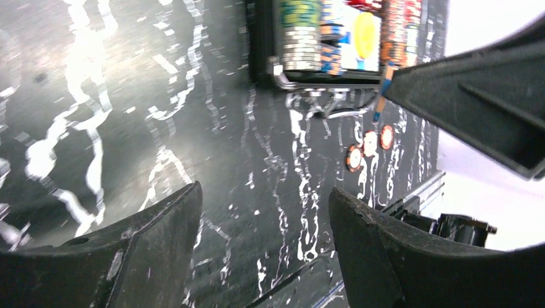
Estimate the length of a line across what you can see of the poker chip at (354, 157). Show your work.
True size ~ 3.8 cm
Opposite edges: (354, 145), (354, 171)
Size in pixels = 171 - 145 = 26 px
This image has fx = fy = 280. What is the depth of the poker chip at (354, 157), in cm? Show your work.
Distance from the camera = focal length * true size / size in pixels = 280 * 3.8 / 26 = 40.9 cm
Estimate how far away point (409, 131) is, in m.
0.537
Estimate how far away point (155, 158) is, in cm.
20.1
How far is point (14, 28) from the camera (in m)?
0.142
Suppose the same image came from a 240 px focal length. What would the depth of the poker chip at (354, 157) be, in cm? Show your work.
Distance from the camera = focal length * true size / size in pixels = 240 * 3.8 / 26 = 35.1 cm
